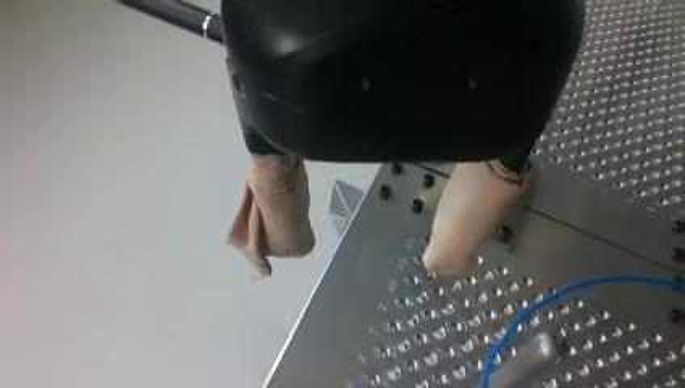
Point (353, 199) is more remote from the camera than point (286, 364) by 10.4 cm.
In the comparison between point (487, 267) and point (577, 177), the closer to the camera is point (487, 267).
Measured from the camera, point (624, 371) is 34.8 cm away.
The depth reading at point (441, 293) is 36.8 cm.
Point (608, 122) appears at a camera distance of 50.0 cm.
